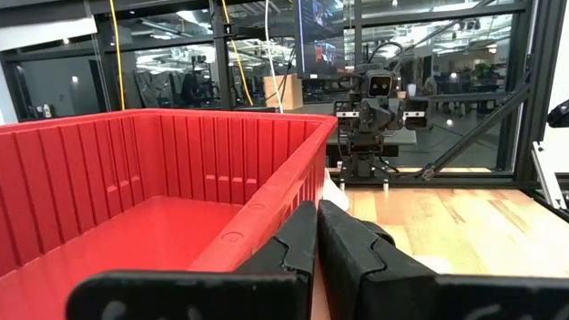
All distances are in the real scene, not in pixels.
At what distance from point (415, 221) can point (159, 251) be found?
45.8 cm

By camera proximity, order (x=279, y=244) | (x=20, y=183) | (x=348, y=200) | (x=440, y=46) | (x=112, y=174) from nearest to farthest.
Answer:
(x=279, y=244) < (x=20, y=183) < (x=112, y=174) < (x=348, y=200) < (x=440, y=46)

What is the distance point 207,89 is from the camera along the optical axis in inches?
157.02

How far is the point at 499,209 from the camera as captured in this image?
57.8cm

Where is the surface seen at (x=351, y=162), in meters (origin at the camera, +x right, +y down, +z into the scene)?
(0.185, 0.008, 0.809)

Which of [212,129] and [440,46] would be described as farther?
[440,46]

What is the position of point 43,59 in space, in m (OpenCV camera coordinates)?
(-3.553, -1.474, 4.373)

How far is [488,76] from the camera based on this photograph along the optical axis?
313.1 cm

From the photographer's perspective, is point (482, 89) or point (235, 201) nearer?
point (235, 201)

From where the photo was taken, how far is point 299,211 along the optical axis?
0.310 ft

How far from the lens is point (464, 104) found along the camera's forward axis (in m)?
3.266

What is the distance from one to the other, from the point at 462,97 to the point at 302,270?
3822 millimetres

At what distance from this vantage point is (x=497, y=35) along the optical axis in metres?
3.009

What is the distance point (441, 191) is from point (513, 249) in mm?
252

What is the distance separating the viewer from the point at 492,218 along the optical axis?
21.33 inches

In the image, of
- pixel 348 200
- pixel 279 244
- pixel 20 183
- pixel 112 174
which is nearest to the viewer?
pixel 279 244

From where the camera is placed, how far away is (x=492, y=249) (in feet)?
1.466

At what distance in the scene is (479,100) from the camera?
3.239 m

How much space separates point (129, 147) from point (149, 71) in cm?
405.7

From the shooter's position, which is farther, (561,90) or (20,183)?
(561,90)

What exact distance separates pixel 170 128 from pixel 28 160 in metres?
0.258

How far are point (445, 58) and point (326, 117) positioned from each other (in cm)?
330.5

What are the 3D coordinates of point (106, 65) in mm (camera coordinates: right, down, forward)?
(-2490, -1327, 4155)
